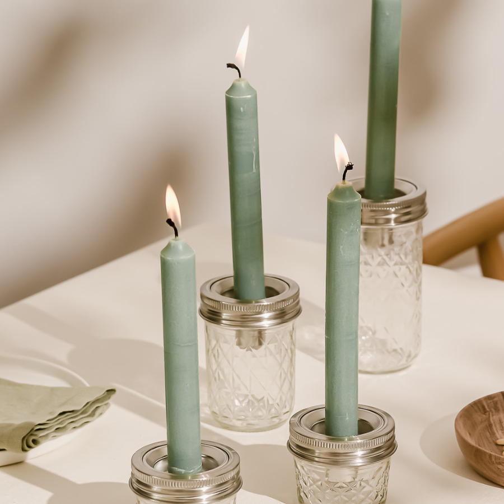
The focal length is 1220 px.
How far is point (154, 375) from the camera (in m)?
1.132
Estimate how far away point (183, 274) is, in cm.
75.5
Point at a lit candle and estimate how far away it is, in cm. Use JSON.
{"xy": [341, 303], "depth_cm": 81.7}
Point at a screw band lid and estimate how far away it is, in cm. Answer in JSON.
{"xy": [185, 485], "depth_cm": 76.9}
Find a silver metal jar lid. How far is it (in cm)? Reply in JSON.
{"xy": [342, 447], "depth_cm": 81.9}
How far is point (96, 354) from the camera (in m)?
1.188
